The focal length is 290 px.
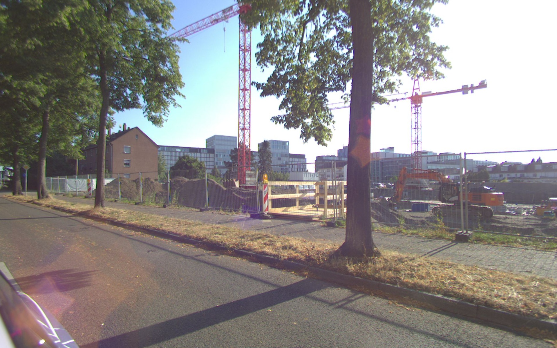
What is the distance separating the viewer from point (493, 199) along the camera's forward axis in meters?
25.5

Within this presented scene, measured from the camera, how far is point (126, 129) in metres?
64.2

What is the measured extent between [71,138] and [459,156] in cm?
2976

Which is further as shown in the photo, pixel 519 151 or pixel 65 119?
pixel 65 119

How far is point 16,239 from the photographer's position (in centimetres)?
802

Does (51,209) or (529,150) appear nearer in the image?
(529,150)

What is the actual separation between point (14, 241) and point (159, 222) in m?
3.91

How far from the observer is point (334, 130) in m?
7.79

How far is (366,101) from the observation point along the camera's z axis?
5.01 metres

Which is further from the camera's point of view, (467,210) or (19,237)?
(19,237)

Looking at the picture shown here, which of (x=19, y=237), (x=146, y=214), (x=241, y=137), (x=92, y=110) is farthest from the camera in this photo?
(x=241, y=137)

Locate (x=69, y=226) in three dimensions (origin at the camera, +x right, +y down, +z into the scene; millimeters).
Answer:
(-7552, 1921, 10695)

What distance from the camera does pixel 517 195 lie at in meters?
62.6

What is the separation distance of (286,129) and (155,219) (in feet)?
22.2

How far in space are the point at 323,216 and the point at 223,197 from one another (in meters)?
20.0

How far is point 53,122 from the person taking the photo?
25.5 meters

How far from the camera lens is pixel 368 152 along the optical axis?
16.5 feet

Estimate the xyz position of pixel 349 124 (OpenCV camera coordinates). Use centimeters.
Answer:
(133, -83, 510)

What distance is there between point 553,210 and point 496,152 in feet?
117

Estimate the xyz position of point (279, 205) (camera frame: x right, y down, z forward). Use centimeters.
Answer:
(48, 299, 2733)

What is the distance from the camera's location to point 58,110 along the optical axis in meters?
24.7

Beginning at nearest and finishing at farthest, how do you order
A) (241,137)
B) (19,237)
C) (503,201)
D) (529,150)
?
1. (529,150)
2. (19,237)
3. (503,201)
4. (241,137)

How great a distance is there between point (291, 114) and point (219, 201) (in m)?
21.3
